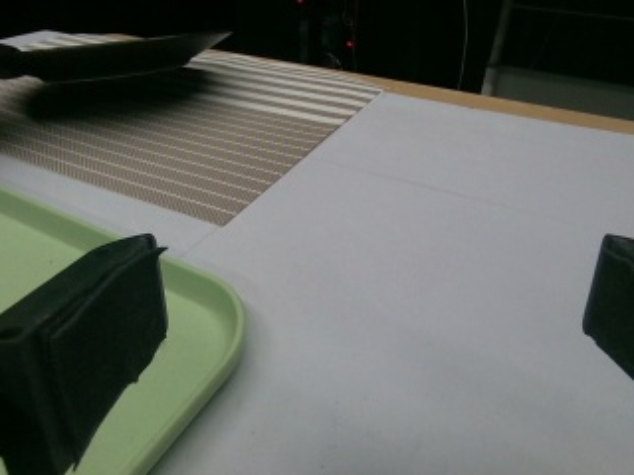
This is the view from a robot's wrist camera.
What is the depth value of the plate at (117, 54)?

347 mm.

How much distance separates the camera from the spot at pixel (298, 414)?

150 mm.

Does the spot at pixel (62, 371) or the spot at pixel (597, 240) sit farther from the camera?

The spot at pixel (597, 240).

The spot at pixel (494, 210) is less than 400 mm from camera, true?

Yep.

